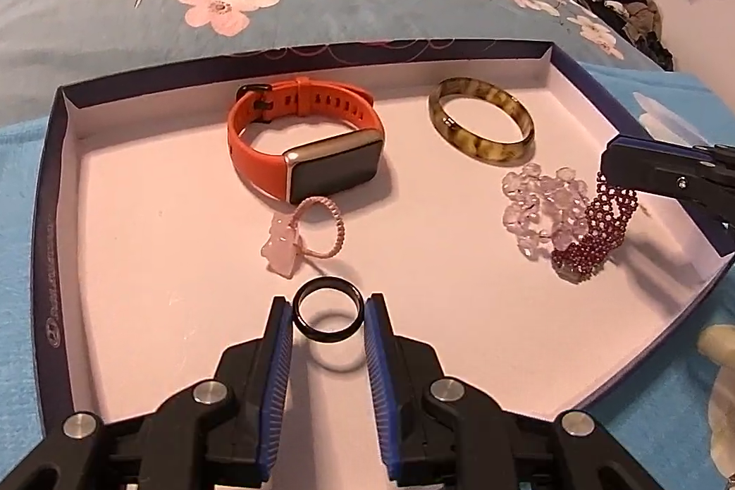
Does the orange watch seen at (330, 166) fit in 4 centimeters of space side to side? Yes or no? no
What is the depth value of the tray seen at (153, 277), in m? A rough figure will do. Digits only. 0.14
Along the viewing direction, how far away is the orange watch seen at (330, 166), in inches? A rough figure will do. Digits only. 6
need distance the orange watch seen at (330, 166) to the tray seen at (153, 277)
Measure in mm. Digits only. 77
